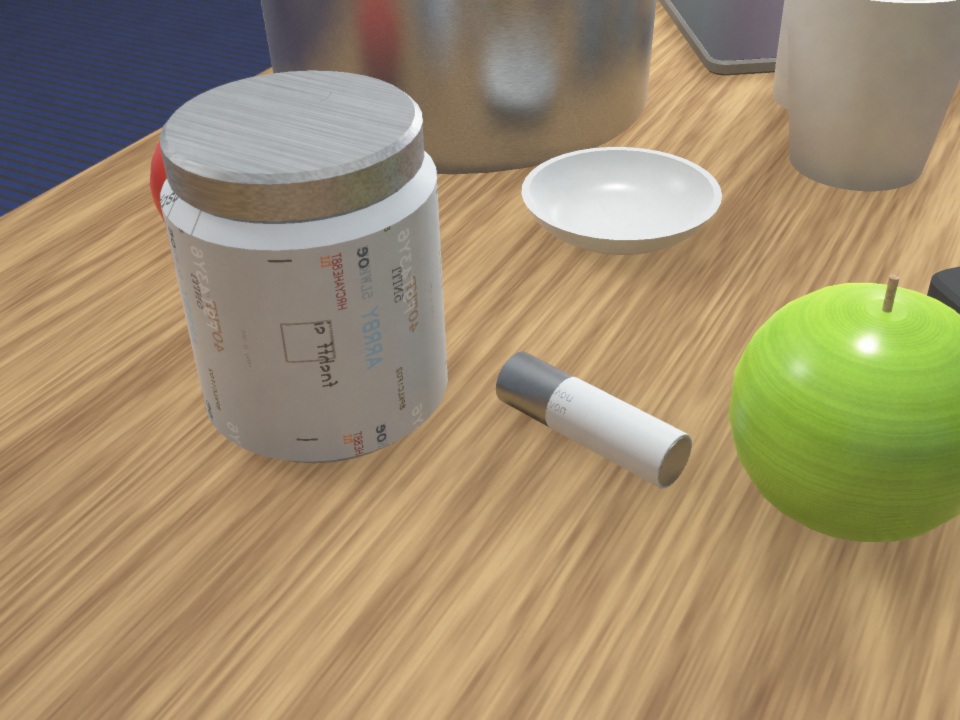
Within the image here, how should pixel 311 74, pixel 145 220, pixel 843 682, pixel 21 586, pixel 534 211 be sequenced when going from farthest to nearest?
pixel 145 220
pixel 534 211
pixel 311 74
pixel 21 586
pixel 843 682

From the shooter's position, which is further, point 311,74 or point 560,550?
point 311,74

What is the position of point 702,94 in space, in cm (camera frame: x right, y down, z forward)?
(11.6, -13.8, 57.6)

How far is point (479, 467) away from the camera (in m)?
0.347

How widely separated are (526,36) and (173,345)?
0.200 metres

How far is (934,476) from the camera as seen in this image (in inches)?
10.94

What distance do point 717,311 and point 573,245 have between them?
0.064 meters

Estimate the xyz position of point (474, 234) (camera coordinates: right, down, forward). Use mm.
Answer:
(-2, -53, 465)

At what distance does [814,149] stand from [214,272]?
0.291 m

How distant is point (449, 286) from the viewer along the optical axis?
0.432m

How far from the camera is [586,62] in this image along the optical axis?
49.7 centimetres

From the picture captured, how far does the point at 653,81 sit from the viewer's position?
0.592 meters

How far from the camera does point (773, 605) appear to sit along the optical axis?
0.299 metres

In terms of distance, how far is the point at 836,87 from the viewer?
0.460 m

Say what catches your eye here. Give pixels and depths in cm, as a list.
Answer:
- battery [594, 419]: 34.0 cm
- bowl [621, 199]: 47.8 cm

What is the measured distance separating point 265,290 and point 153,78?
7.194 feet

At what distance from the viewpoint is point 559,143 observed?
1.683 feet

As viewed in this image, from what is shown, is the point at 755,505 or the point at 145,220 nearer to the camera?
the point at 755,505
